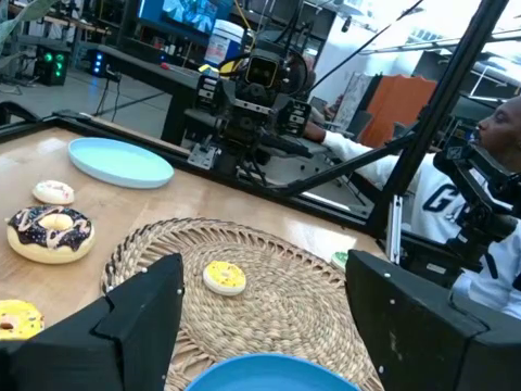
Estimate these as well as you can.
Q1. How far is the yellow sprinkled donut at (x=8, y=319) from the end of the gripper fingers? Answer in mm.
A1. About 237 mm straight-line.

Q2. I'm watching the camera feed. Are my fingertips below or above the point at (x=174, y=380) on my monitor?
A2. The fingertips appear above the point at (x=174, y=380) in the image.

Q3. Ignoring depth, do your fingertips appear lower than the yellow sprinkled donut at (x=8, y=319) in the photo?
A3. No.

